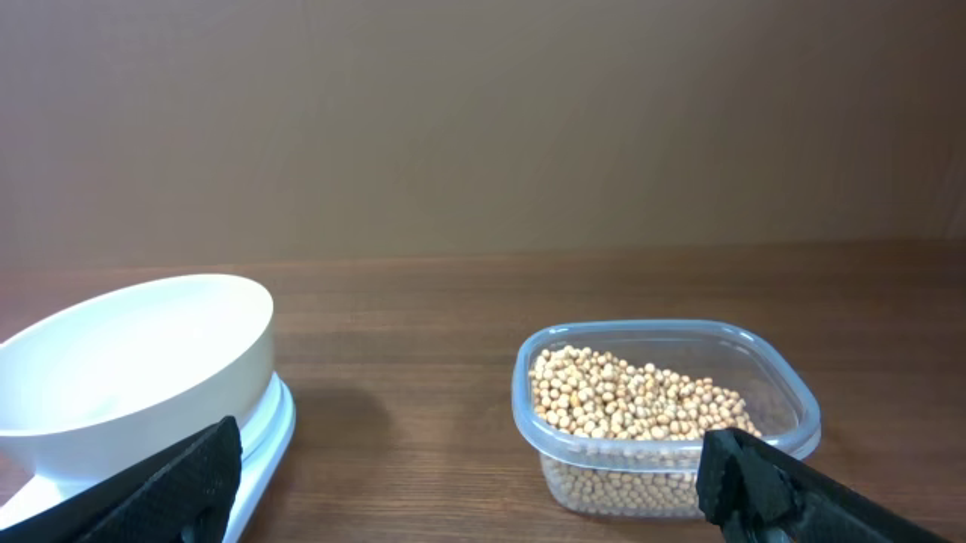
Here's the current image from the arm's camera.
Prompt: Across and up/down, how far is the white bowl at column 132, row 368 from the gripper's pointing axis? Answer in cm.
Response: 26.1 cm to the left and 14.6 cm down

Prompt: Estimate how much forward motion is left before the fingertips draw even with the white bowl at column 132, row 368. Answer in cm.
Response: 22.6 cm

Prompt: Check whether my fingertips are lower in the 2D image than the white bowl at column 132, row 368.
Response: yes

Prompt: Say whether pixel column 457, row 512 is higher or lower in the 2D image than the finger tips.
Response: lower

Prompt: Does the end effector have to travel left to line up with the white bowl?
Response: yes

